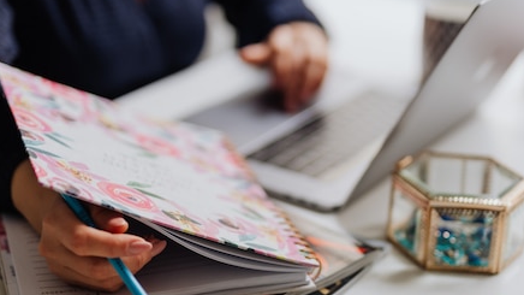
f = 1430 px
Q1. depth of the laptop keyboard at pixel (333, 135)
Answer in m. Leave out the unit.
A1. 1.201

Q2. Say which is nearer to the lens: the blue pencil at pixel (114, 260) or the silver laptop lid at pixel (477, 63).
A2. blue pencil

Q3. Estimate, in the real 3D scene, the distance from the floral notebook at pixel (152, 173) to the silver laptop lid at pixel (477, 63). Answer in m. Leave out the unit.
A3. 0.267

